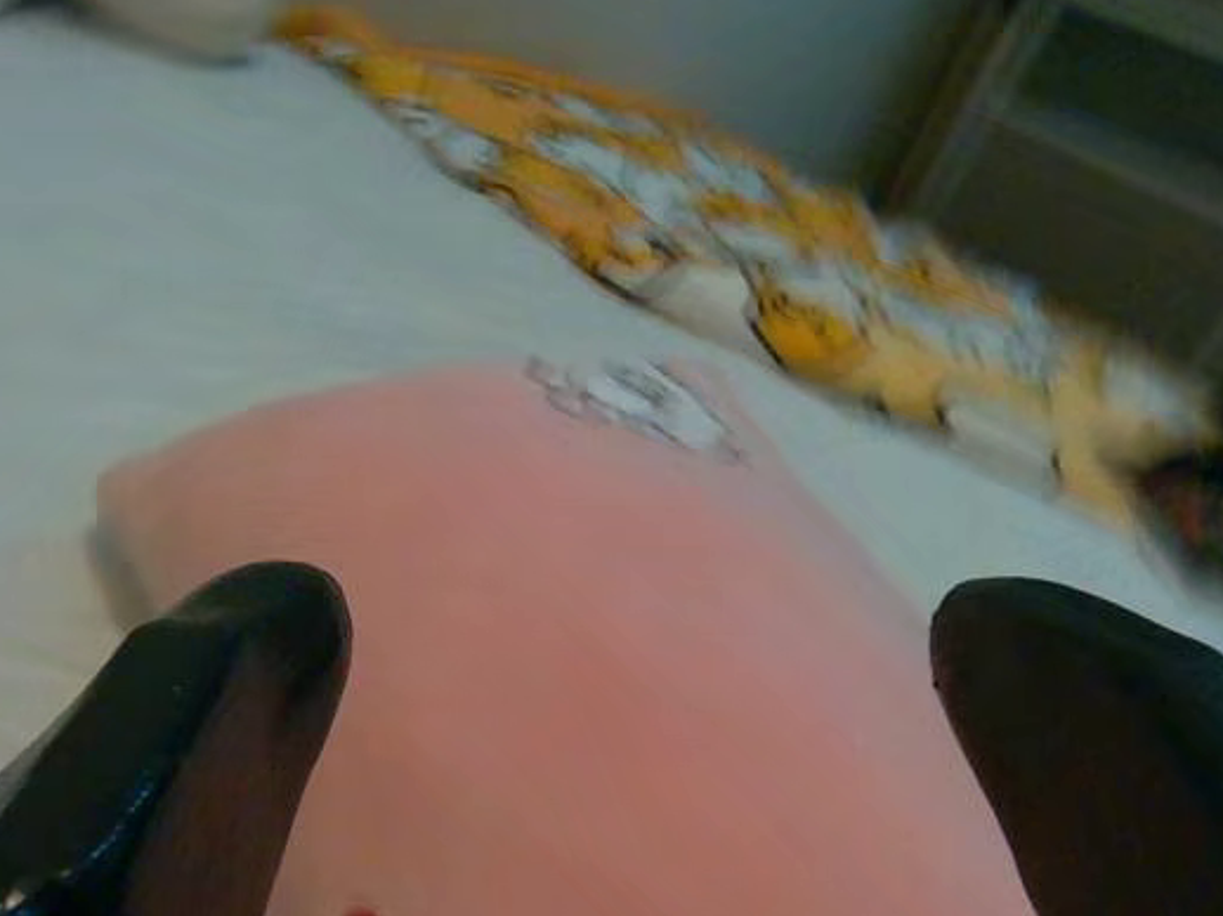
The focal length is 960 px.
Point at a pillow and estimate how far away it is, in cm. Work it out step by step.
Pixel: (201, 5)
Opposite edges: (86, 8), (275, 8)
Size in pixels = 275 − 86 = 189 px
Real size ≈ 17.2 cm
Distance from the camera = focal length × real size ÷ size in pixels = 960 × 17.2 ÷ 189 = 87.4 cm
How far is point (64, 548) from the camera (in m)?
0.36
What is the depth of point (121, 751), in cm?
6.4
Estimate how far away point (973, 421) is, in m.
0.81
